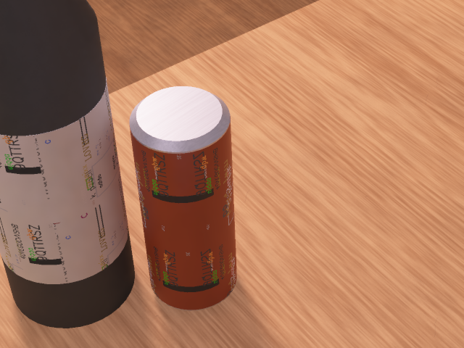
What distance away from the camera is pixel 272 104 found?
2.364ft

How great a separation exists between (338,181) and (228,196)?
0.481ft

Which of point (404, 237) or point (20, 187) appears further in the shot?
point (404, 237)

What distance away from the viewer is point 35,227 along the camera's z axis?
20.26 inches

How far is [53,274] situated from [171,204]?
0.082m

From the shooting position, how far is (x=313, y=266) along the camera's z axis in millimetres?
603

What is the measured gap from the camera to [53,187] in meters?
0.496

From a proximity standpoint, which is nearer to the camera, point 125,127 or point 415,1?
point 125,127

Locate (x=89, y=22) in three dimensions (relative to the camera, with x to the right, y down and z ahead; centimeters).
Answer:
(-6.9, -7.3, 46.7)

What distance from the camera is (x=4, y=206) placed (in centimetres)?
51.0

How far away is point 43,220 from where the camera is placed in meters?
0.510

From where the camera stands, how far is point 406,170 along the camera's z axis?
0.664 metres

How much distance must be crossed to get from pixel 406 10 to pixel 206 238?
0.357 m

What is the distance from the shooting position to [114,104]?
0.727 meters

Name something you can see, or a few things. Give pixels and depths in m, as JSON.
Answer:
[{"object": "can", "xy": [186, 195], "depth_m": 0.509}]

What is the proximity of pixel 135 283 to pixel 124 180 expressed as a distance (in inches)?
3.72

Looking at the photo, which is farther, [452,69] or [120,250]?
[452,69]

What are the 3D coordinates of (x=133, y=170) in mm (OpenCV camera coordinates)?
(-69, -3, 673)
